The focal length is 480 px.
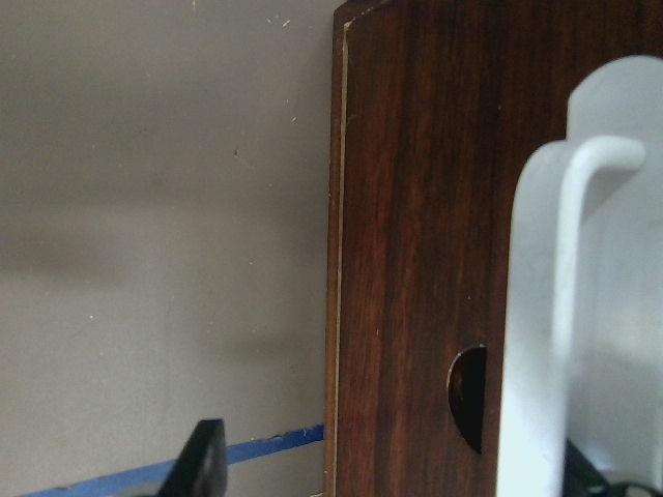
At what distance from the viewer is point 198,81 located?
222mm

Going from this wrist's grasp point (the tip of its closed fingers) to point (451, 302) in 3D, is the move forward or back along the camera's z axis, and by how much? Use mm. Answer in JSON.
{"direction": "forward", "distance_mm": 25}

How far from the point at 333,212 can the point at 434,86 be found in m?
0.091

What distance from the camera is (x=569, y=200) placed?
10.3 cm

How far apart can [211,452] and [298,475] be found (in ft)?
0.525

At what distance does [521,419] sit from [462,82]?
121mm

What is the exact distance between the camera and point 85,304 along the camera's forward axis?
0.205 meters

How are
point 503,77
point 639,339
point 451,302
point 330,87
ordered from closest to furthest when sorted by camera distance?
point 639,339
point 503,77
point 451,302
point 330,87

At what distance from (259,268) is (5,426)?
0.410 ft

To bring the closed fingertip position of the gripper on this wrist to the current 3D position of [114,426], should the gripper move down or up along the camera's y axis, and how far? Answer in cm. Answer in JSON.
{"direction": "down", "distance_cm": 2.1}

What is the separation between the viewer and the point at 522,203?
0.110 m

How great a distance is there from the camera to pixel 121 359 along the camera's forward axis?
0.215 metres

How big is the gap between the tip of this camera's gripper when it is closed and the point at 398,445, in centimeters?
6.6

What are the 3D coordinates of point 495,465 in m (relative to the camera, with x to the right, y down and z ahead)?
(0.056, 0.074, 0.166)

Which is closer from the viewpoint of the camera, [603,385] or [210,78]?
[603,385]

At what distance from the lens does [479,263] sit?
173mm

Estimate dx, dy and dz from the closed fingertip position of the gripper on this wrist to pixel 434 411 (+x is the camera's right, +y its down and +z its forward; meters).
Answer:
(0.029, 0.008, 0.034)

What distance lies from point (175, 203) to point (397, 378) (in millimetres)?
128

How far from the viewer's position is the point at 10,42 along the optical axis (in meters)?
0.184

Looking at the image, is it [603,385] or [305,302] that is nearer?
[603,385]

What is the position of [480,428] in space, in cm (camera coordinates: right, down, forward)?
(5.3, 6.4, 17.4)

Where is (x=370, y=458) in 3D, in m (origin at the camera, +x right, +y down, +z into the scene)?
(0.018, 0.102, 0.235)

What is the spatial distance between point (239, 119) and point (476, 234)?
0.128m

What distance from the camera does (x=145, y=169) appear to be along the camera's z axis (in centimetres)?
21.3

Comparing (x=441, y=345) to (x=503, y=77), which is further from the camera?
(x=441, y=345)

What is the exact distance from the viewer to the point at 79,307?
0.670ft

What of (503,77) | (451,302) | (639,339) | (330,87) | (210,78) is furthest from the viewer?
(330,87)
